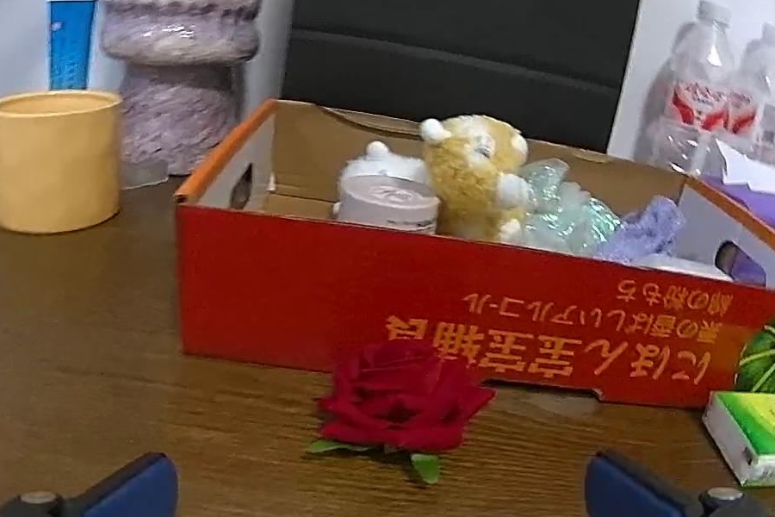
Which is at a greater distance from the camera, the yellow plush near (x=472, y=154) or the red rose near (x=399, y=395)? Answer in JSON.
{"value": "yellow plush"}
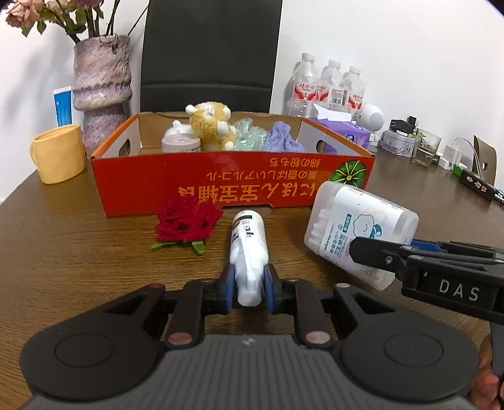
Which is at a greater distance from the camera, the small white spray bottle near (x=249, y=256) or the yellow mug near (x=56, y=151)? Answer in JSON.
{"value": "yellow mug"}
